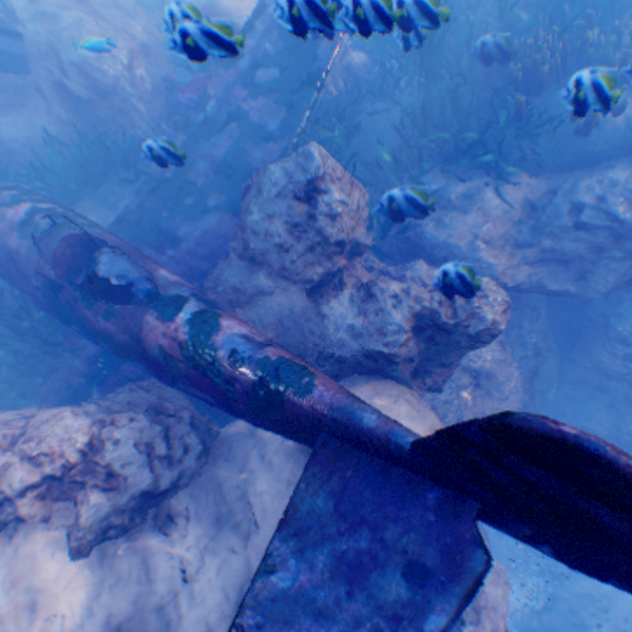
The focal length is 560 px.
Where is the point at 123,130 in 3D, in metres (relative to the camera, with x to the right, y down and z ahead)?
(-3.78, -3.64, 11.48)

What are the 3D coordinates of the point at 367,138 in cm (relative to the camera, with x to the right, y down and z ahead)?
(101, -333, 1078)

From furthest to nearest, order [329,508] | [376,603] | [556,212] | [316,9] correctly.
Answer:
[556,212] → [316,9] → [329,508] → [376,603]

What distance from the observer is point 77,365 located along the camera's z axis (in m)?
7.74

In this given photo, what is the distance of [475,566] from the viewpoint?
3.51 metres

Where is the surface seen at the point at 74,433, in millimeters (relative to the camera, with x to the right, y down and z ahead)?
(-2425, 1205, 5707)

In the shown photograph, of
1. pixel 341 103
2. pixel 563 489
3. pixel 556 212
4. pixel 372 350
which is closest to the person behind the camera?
pixel 563 489

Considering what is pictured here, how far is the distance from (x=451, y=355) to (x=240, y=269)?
281cm

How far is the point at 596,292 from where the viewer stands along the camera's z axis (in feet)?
30.3

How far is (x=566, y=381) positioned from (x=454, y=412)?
15.2 ft

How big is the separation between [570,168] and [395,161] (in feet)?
10.3

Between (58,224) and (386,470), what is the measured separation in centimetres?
553

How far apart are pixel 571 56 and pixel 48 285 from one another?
10235 millimetres

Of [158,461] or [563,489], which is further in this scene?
[158,461]

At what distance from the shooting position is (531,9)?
38.5ft

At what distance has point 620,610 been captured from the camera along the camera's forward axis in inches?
602

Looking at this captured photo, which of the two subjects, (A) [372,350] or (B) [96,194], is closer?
(A) [372,350]

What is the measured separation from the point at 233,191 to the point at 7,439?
466 centimetres

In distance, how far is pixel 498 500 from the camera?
366 cm

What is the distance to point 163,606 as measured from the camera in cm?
519

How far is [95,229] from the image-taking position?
24.6 feet

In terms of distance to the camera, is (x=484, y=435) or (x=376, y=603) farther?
(x=376, y=603)

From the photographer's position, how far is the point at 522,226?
914cm
